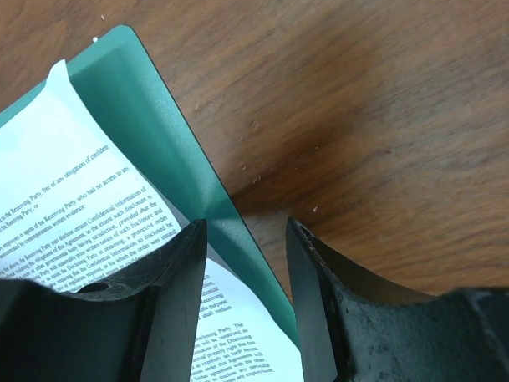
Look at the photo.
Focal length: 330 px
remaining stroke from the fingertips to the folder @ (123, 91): 1.7 inches.
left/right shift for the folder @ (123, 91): Left 2.1 inches.
